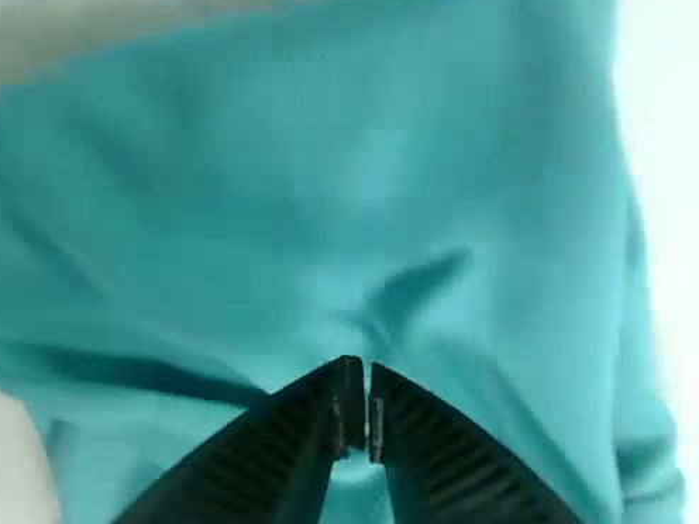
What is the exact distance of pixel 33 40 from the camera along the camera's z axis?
14.0 centimetres

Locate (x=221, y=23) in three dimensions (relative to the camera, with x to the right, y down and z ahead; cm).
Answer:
(-2.4, -4.6, 12.7)

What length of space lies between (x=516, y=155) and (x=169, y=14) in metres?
0.077

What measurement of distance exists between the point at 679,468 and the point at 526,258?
0.086 m

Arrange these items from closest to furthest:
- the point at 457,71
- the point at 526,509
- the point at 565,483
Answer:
the point at 526,509
the point at 457,71
the point at 565,483

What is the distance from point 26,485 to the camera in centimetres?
18.8

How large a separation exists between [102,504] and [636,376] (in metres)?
0.141

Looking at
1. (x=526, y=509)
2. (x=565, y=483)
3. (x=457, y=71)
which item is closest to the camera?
(x=526, y=509)

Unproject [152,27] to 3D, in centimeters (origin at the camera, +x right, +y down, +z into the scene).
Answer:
(-4.1, -4.9, 13.8)

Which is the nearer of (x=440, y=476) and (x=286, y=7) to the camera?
(x=440, y=476)

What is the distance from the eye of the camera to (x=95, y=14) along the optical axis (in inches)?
5.40

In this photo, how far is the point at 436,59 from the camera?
0.126m

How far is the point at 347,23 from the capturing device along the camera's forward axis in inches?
4.84

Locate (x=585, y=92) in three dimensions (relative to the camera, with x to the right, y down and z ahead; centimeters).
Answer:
(4.7, -3.4, 12.5)

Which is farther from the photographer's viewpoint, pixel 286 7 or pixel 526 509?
pixel 286 7

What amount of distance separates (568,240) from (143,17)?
0.328 ft

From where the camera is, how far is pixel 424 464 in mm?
96

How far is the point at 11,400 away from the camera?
0.580ft

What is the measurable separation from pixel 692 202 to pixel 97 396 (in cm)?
14.5

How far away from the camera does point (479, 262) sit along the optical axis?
0.453 feet

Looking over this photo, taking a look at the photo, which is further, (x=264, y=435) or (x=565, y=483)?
(x=565, y=483)

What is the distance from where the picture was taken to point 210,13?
136mm

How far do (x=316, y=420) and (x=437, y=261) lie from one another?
4.7 centimetres
